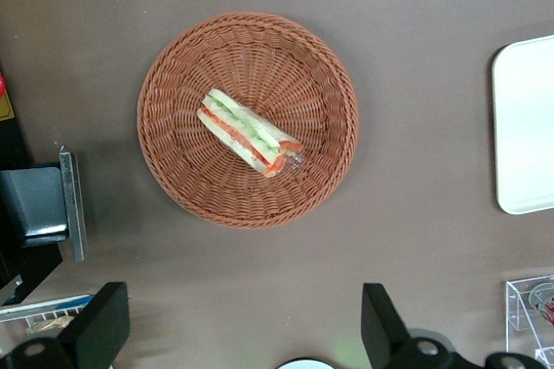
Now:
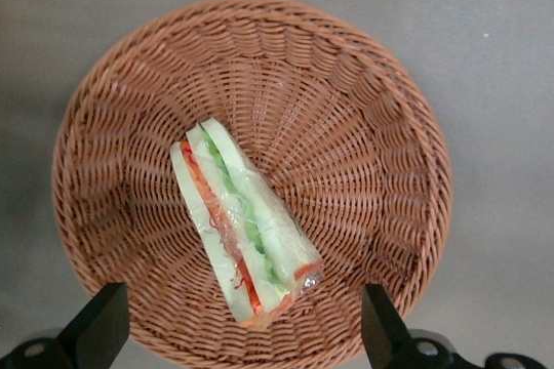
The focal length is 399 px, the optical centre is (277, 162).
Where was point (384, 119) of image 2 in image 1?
[302, 54]
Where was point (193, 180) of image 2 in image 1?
[215, 123]
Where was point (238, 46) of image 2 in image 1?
[211, 45]
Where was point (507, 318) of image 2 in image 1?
[421, 140]
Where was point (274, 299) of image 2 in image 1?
[273, 157]
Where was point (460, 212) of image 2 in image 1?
[369, 89]
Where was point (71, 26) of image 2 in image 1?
[115, 68]
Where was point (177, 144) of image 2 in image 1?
[199, 109]
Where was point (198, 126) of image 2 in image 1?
[207, 96]
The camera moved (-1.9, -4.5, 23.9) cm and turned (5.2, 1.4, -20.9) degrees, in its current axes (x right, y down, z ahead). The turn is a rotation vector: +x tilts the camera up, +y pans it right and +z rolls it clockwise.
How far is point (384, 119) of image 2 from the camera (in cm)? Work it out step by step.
In image 1: (302, 54)
Lens distortion: small
Without the rotation = (302, 54) rotated by (-5.2, -1.4, 20.9) degrees = (322, 105)
Parallax in x = 322 − 384 = -62 px
Pixels from centre = 322 − 277 = 45 px
Depth = (focal length × move right − pixels from centre × move ahead) ÷ parallax = (399 × (-1.9) − 45 × 23.9) ÷ (-62) = (-758.1 − 1075.5) ÷ (-62) = -1833.6 ÷ (-62) = 29.6 cm
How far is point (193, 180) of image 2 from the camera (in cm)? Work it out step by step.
In image 1: (215, 123)
Lens distortion: small
Without the rotation = (215, 123) rotated by (-5.2, -1.4, 20.9) degrees = (217, 137)
Parallax in y = 137 − 180 = -43 px
Pixels from centre = 137 − 162 = -25 px
Depth = (focal length × move down − pixels from centre × move ahead) ÷ parallax = (399 × (-4.5) − (-25) × 23.9) ÷ (-43) = (-1795.5 − (-597.5)) ÷ (-43) = -1198 ÷ (-43) = 27.9 cm
